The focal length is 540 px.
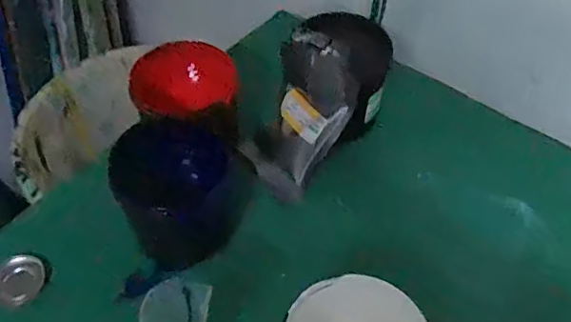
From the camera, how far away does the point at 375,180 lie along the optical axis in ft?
2.113

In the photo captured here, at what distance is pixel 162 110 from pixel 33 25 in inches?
30.21

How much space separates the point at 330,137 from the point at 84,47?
90.2cm

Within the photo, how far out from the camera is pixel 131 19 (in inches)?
55.75

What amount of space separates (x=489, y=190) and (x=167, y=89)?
400 millimetres

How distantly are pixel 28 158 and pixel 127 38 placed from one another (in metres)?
0.448

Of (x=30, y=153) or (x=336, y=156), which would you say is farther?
(x=30, y=153)

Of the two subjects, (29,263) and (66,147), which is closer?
(29,263)

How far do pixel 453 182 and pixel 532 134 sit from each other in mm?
112

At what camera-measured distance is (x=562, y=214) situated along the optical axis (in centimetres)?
63.5

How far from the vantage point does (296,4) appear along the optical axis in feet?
3.504

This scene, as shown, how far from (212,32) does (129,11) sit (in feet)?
0.805

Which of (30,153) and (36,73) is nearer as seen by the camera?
(30,153)

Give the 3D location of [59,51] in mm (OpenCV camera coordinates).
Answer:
(-539, -260, 1279)

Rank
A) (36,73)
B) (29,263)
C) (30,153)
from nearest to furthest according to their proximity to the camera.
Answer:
(29,263), (30,153), (36,73)

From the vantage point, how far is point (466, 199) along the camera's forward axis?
2.108 ft

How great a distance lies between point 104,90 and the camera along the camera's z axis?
1.348 metres

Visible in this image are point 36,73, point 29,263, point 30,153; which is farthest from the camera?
point 36,73

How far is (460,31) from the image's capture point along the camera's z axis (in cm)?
78.9

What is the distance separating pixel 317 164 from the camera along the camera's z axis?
0.648 metres

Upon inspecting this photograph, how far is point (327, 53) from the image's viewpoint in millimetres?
591

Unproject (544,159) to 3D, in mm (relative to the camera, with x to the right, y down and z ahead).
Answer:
(311, -2, 643)

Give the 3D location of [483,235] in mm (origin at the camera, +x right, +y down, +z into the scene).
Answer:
(235, 88, 634)
